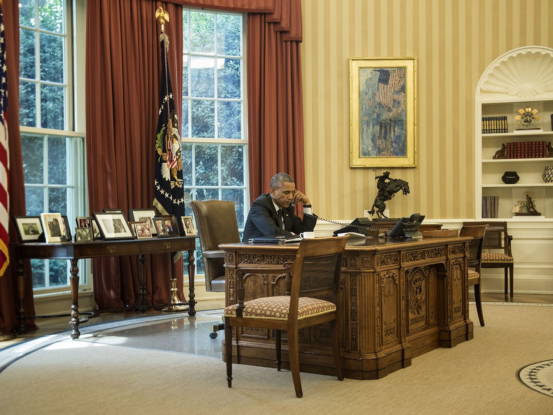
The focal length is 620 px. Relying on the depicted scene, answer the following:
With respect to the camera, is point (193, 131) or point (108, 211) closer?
point (108, 211)

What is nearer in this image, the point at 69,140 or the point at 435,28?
the point at 69,140

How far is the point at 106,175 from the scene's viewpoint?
6.37 metres

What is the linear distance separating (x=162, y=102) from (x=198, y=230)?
2080 mm

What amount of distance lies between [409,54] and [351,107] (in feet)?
3.27

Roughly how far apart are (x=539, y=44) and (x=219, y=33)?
3.91 m

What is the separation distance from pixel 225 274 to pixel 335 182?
3.64 metres

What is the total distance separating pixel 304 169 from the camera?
25.4ft

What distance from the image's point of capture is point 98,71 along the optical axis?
6.31 metres

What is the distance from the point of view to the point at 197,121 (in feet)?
24.2

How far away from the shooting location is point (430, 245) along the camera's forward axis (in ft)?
14.4

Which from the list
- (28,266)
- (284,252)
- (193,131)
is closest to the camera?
(284,252)

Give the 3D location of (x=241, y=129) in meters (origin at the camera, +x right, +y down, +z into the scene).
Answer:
(-0.42, -0.95, 7.60)

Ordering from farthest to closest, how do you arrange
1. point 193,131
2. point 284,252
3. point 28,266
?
point 193,131
point 28,266
point 284,252

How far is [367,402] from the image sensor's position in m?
3.20

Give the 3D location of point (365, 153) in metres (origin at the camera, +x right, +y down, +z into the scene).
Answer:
(1.12, -0.67, 7.74)

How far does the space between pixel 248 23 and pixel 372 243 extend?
4204mm

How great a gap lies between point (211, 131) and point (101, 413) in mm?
4765

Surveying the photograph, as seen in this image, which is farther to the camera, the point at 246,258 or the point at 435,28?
the point at 435,28

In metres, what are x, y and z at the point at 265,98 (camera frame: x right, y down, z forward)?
(-0.13, -1.31, 7.42)

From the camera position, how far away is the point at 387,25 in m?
7.79

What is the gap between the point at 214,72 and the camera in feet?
24.5

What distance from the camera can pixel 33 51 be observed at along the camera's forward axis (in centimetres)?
610
